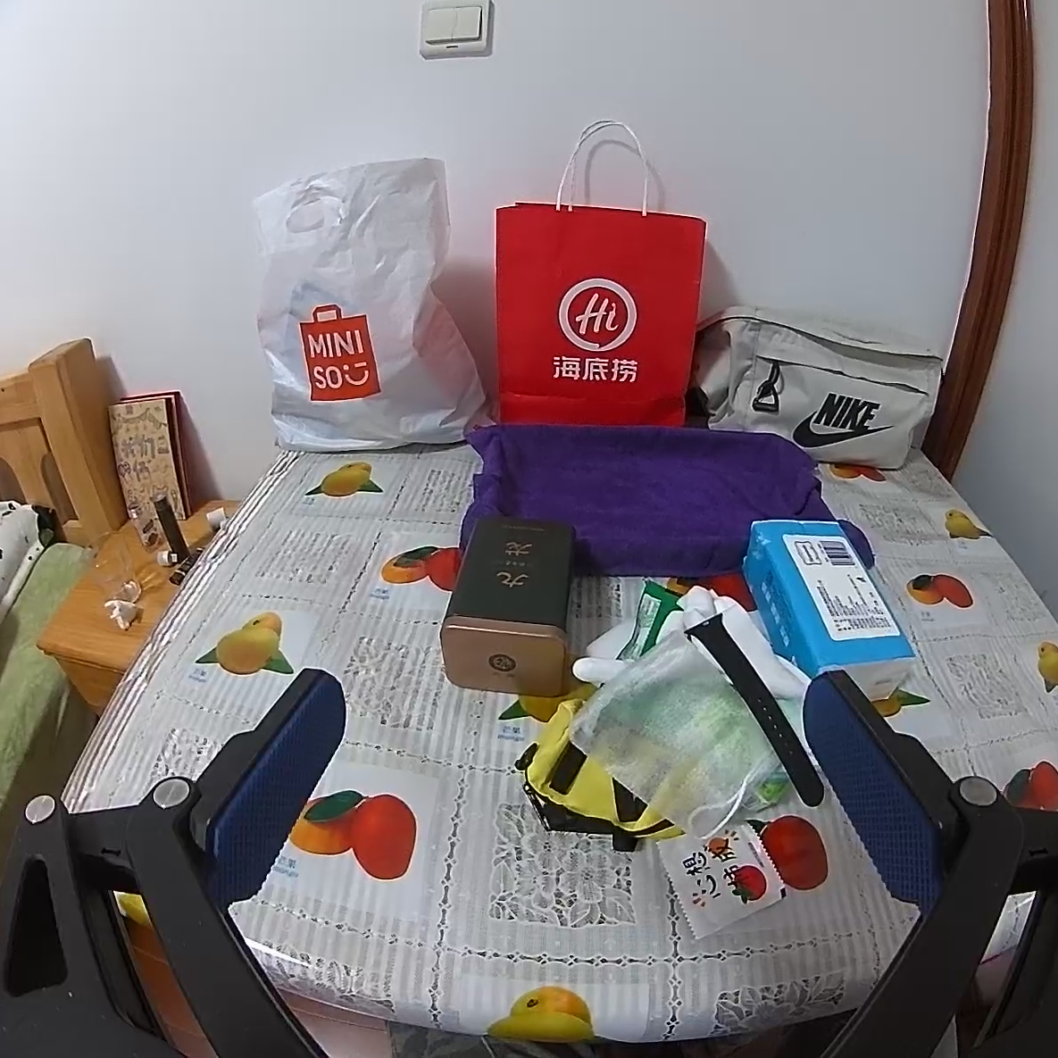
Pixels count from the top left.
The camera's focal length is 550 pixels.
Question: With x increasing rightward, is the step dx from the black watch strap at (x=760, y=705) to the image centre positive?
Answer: no

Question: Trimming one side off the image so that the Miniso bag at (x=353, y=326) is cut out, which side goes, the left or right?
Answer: left

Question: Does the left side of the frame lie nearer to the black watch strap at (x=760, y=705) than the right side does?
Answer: no

